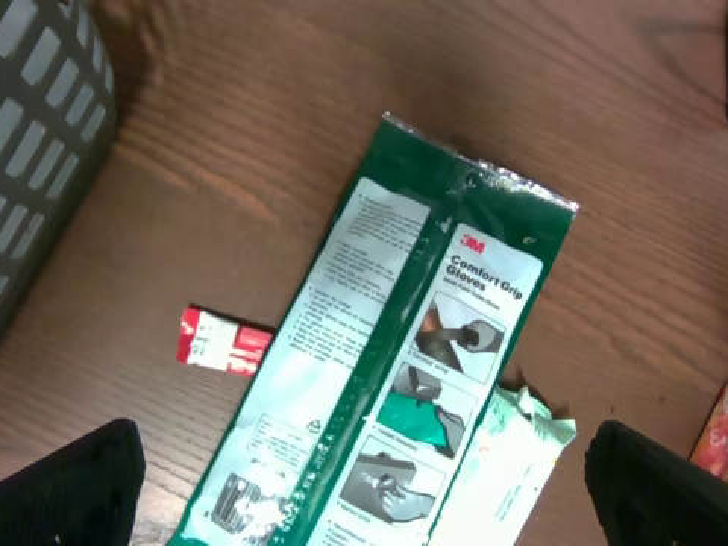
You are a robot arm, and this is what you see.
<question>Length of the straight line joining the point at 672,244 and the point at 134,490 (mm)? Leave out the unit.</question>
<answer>380</answer>
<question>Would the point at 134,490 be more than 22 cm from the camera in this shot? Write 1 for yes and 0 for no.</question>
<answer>0</answer>
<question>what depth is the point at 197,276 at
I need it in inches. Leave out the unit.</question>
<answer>12</answer>
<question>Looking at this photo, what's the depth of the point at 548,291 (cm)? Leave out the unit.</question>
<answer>34</answer>
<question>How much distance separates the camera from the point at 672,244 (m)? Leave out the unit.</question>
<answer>0.36</answer>
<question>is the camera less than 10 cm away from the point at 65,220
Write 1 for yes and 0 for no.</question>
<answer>0</answer>
